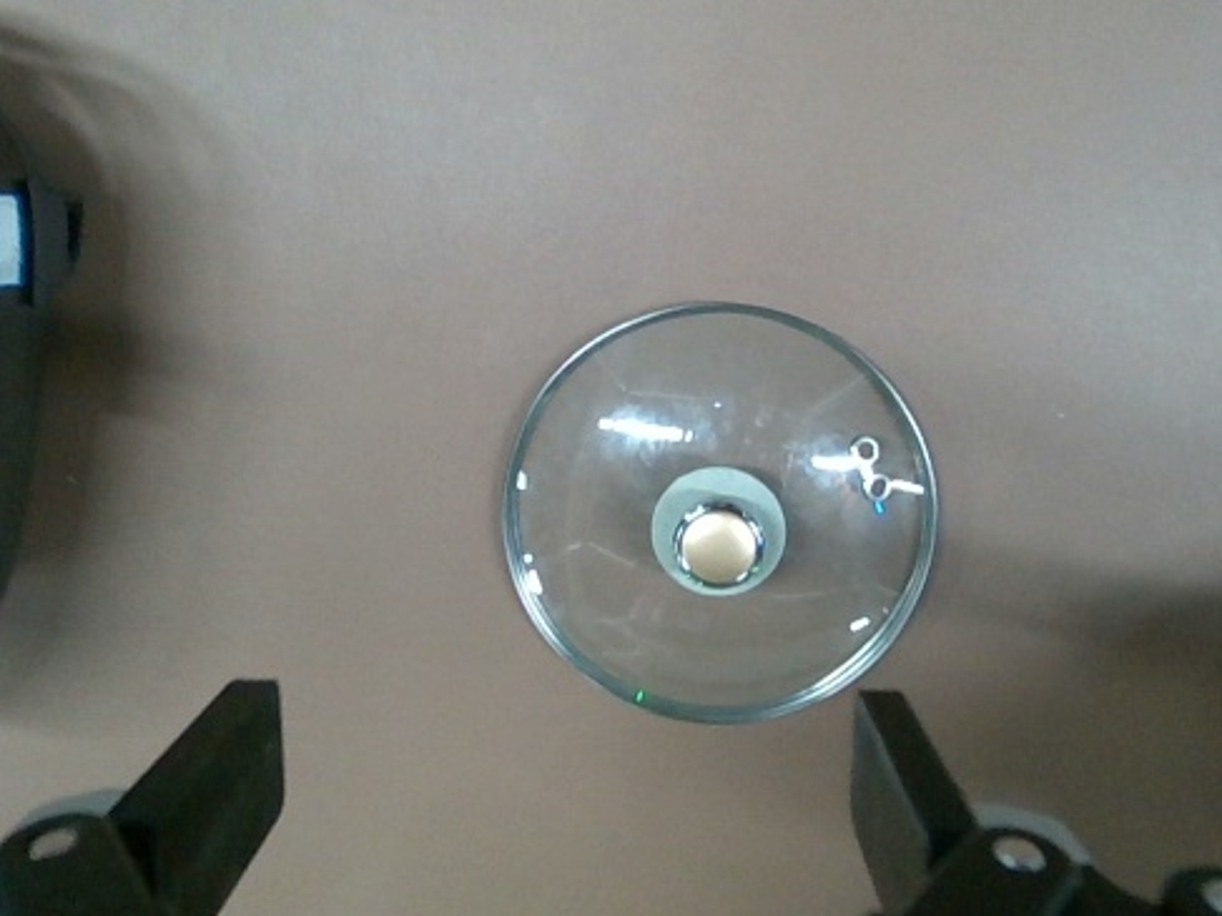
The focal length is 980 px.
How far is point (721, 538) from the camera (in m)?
0.488
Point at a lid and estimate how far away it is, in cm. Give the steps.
Position in the image: (718, 488)
Opposite edges: (505, 513), (934, 513)
Apparent size = 934 − 505 = 429 px
True size ≈ 23.9 cm
Depth = focal length × true size / apparent size = 980 × 23.9 / 429 = 54.6 cm
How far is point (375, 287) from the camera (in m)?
0.543
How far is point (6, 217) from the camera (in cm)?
46.9
